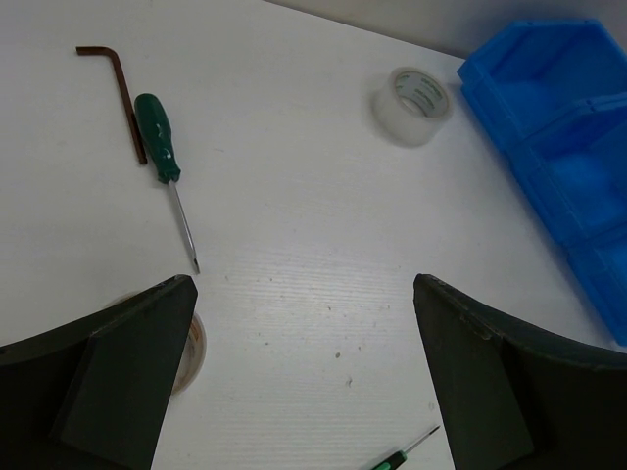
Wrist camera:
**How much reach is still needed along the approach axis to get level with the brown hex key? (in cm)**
34.1 cm

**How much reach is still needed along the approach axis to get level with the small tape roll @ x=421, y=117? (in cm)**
33.9 cm

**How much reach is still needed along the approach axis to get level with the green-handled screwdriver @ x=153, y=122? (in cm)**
24.9 cm

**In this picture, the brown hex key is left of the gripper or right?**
Left

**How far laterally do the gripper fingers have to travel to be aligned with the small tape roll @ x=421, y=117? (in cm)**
Right: 13.9 cm

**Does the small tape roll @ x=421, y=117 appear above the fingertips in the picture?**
Yes

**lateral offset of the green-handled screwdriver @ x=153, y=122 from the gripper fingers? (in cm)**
Left: 15.6 cm

